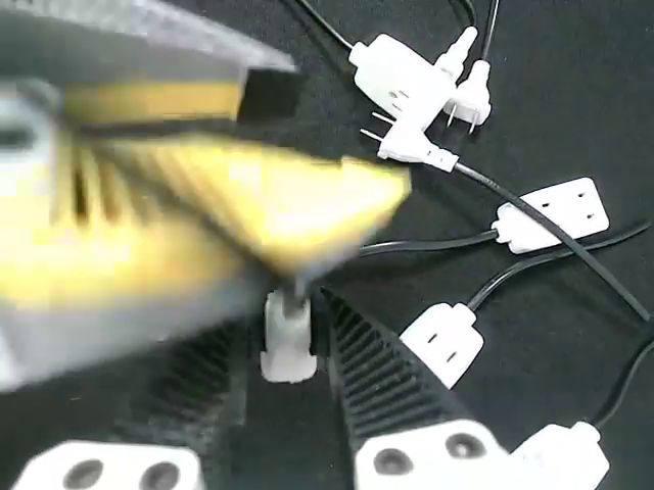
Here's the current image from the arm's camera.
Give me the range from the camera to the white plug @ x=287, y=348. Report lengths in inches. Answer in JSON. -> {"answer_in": 4.8}
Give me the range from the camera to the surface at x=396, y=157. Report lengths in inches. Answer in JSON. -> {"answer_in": 9.8}
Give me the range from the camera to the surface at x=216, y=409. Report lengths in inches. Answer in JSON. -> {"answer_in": 3.4}
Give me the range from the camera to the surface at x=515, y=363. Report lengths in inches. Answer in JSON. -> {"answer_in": 9.4}
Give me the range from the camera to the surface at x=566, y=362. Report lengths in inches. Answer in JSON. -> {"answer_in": 9.5}
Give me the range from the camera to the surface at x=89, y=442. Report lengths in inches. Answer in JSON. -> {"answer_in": 3.0}
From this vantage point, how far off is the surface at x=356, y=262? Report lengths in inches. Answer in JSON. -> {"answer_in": 9.4}
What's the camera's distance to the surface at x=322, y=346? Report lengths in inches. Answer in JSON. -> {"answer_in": 4.7}
